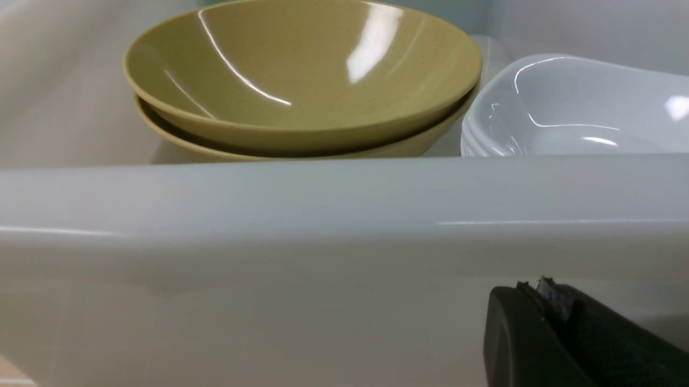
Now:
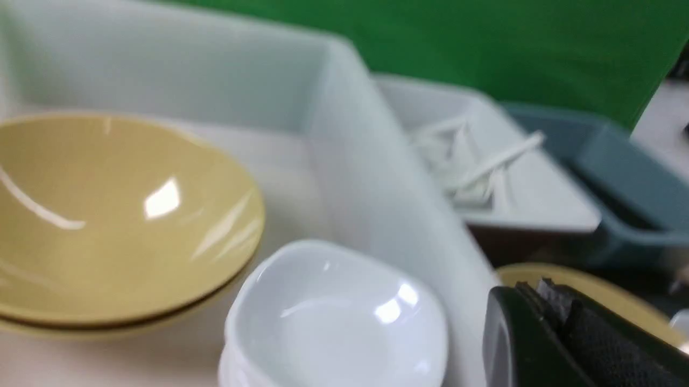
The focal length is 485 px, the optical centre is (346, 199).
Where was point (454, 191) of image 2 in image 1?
out of view
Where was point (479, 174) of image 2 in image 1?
out of view
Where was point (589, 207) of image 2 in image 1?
out of view
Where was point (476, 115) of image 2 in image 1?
out of view
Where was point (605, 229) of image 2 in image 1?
out of view
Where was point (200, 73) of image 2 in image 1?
out of view
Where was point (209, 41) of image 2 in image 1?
out of view
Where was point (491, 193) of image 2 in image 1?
out of view
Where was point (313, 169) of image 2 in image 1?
[510, 51]
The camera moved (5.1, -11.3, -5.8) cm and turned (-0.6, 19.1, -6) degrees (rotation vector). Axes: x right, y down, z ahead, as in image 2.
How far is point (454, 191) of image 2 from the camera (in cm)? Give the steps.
Same point in image 1: out of view, so can't triangulate
Estimated depth ≈ 61.9 cm
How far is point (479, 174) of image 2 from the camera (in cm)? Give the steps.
Same point in image 1: out of view, so can't triangulate
Estimated depth ≈ 63.3 cm
